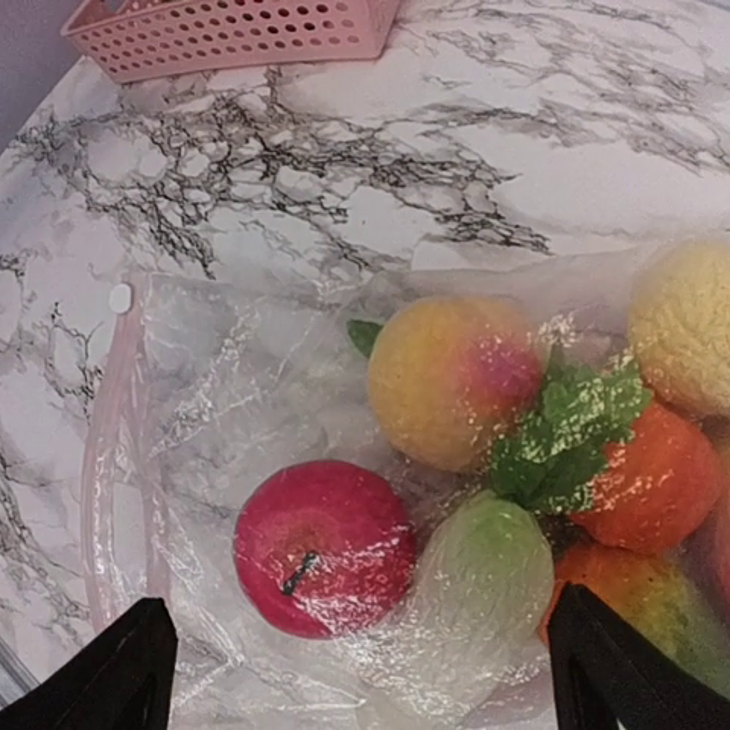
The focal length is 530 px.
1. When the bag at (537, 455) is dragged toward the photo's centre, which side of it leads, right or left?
Left.
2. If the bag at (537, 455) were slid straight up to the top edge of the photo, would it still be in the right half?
Yes.
